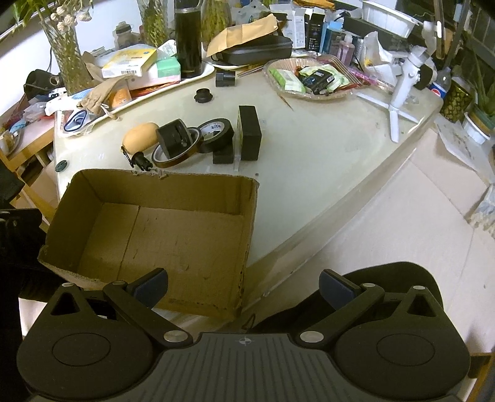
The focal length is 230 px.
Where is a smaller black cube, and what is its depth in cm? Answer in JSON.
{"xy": [223, 155], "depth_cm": 34.7}
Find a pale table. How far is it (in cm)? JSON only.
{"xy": [309, 161], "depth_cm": 37.3}
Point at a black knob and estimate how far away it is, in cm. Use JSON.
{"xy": [203, 95], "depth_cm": 44.5}
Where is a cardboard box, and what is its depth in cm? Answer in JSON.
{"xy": [186, 241], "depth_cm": 27.6}
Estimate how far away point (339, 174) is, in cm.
36.1
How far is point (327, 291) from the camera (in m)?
0.11
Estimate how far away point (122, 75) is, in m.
0.39
